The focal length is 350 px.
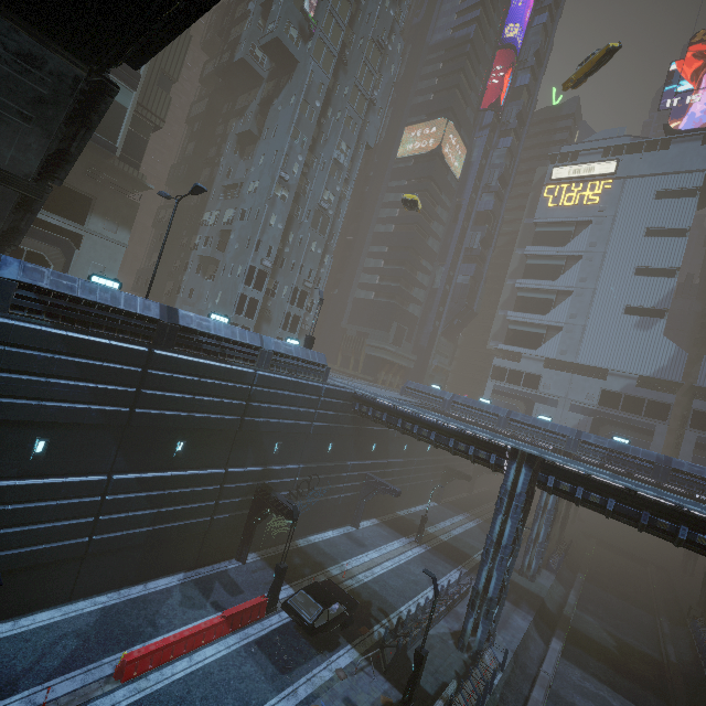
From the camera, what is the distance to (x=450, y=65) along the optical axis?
59.5m

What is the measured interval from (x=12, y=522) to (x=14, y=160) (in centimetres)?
1404

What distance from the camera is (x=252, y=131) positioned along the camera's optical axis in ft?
131

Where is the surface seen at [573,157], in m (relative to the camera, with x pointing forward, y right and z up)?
(62.06, 38.69, 34.43)

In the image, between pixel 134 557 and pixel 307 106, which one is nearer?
pixel 134 557

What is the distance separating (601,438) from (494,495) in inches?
1277

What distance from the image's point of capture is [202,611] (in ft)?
57.7

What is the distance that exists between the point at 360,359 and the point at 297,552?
115ft

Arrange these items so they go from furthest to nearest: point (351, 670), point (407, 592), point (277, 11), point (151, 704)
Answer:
point (277, 11) → point (407, 592) → point (351, 670) → point (151, 704)

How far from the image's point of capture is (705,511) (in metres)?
15.6

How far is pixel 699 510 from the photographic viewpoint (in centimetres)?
1525

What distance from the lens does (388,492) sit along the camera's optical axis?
30125mm

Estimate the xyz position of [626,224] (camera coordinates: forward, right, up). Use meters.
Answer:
(54.16, 41.89, 19.72)

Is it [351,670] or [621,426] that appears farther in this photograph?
[621,426]

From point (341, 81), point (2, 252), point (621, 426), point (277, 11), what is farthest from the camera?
point (621, 426)

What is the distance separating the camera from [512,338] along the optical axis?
201 ft

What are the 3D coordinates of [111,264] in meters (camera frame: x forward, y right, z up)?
(30.78, -21.02, 7.74)

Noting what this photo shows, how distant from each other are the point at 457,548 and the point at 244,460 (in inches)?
934

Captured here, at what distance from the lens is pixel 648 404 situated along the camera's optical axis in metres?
48.3

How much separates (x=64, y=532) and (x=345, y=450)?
18.5 metres

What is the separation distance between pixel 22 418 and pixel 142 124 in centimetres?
2935

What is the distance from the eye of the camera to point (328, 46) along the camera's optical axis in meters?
36.5
